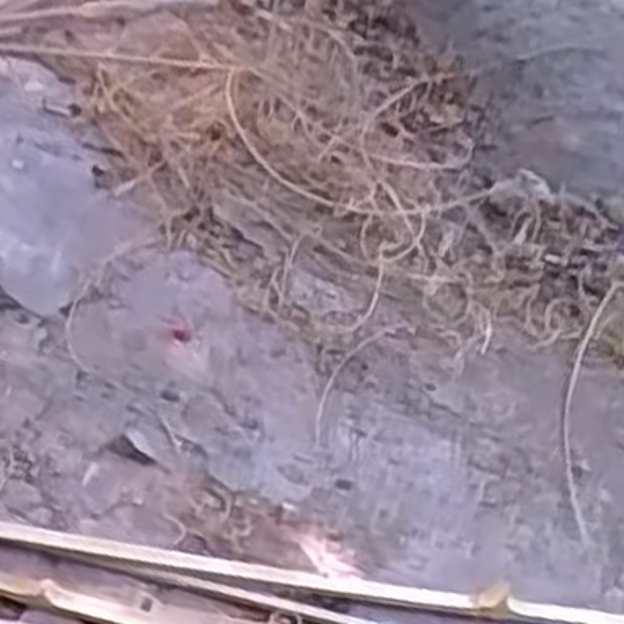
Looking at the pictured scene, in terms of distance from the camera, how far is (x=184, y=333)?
1.379 meters

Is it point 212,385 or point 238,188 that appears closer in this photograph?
point 212,385

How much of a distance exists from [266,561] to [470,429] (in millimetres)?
329

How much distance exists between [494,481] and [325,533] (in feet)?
0.703

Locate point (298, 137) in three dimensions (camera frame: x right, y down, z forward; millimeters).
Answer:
(-19, -242, 1707)

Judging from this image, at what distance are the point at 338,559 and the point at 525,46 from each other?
3.475 feet

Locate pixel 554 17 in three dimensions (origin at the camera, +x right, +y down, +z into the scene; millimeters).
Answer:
(387, -468, 1993)

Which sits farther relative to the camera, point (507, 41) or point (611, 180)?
point (507, 41)

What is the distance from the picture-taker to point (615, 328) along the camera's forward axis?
1.528 metres

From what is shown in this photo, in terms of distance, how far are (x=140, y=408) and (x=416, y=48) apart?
0.938 m

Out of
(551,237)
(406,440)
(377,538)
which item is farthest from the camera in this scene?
(551,237)

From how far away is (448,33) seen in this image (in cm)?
201.4

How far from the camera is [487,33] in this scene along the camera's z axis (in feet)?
6.286

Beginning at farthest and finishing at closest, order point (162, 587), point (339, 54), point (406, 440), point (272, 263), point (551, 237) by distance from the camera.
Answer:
point (339, 54) → point (551, 237) → point (272, 263) → point (406, 440) → point (162, 587)

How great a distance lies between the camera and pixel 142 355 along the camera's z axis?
134.6 centimetres

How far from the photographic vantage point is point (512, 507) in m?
1.280

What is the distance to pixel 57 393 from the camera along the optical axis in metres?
1.274

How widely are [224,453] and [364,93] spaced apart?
0.755 metres

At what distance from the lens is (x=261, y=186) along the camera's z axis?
5.325ft

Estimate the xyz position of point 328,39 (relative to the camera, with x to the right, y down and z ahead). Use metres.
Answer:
(0.024, -0.418, 1.910)

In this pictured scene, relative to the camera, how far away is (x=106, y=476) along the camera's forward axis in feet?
3.945

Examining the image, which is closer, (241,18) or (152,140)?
(152,140)

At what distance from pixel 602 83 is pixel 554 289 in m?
0.464
